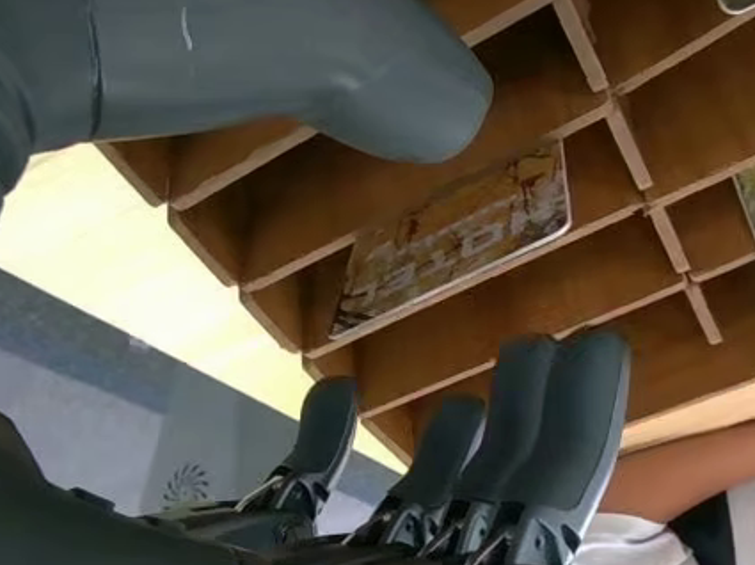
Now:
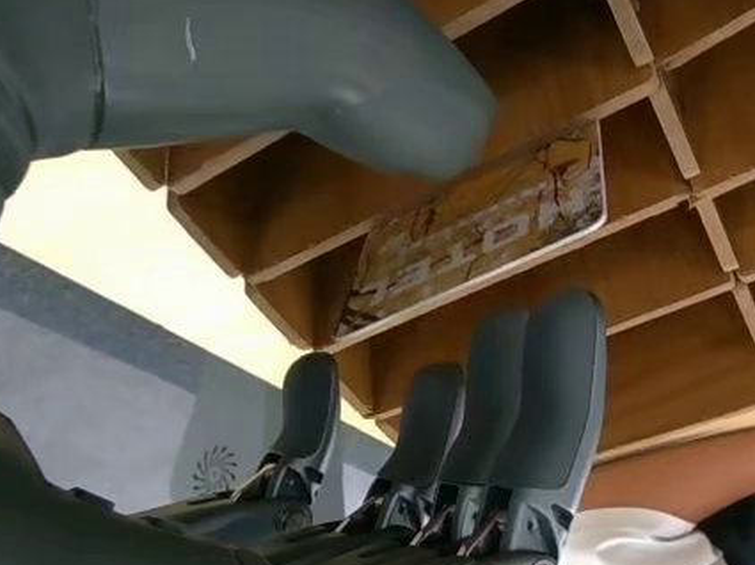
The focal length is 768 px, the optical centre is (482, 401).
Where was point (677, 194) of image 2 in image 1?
[633, 204]
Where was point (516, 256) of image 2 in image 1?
[492, 259]
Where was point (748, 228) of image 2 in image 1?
[696, 233]
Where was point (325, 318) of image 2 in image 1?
[314, 320]
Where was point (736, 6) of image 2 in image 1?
[678, 39]
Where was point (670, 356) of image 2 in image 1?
[632, 352]
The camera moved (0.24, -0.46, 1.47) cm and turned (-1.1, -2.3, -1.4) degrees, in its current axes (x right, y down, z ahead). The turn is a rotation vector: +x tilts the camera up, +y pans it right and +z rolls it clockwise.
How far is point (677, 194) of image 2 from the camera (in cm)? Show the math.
Match in image 1: (633, 204)
Lens distortion: small
Corrected for the turn = (633, 204) rotated by (1.1, 2.3, 1.4) degrees = (671, 191)
Disparity in x = 671 - 677 = -6 px, too small to triangulate
Estimated depth ≈ 13.9 cm
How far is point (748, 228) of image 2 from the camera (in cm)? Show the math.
Match in image 1: (696, 233)
Lens distortion: small
Corrected for the turn = (696, 233) rotated by (1.1, 2.3, 1.4) degrees = (735, 221)
Disparity in x = 735 - 748 = -13 px
Pixels from centre = 735 - 482 = 253 px
Depth = (focal length * move right - pixels from centre * move ahead) / disparity = (768 * 0.24 - 253 * 1.47) / (-13) = (184.32 - 371.91) / (-13) = -187.59 / (-13) = 14.4 cm
